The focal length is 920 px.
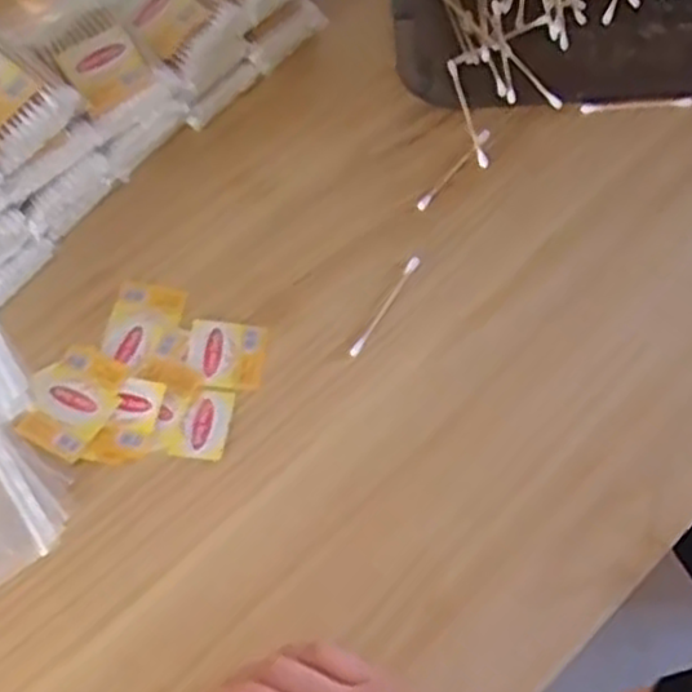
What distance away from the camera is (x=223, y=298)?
527 mm

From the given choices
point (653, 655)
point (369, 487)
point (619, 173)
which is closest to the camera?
point (369, 487)

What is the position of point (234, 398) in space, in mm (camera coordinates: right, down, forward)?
(-60, 28, 498)

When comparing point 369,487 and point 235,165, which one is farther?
point 235,165

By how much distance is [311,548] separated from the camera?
0.460m

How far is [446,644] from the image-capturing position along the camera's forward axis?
0.435m

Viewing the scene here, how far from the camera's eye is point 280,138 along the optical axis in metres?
0.574

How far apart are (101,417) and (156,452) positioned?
3.7 centimetres

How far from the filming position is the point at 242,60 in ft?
1.831

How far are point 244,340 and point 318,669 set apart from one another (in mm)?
187

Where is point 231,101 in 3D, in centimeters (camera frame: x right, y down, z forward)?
(-7.1, -15.1, 57.3)

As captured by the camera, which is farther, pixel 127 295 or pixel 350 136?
pixel 350 136

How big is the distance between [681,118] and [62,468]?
0.413m

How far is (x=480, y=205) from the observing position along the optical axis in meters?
0.551

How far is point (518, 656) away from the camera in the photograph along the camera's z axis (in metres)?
0.430

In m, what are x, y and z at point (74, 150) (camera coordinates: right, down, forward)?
(-0.145, -0.104, 0.496)

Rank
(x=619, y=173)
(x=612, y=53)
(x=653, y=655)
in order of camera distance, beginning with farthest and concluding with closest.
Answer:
(x=653, y=655) → (x=612, y=53) → (x=619, y=173)

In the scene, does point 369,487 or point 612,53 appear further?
point 612,53

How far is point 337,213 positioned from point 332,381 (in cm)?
11.0

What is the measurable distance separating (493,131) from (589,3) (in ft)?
0.390

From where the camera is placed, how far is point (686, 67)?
0.615m

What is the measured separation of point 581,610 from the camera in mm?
446

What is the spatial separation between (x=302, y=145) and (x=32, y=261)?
17.5 cm
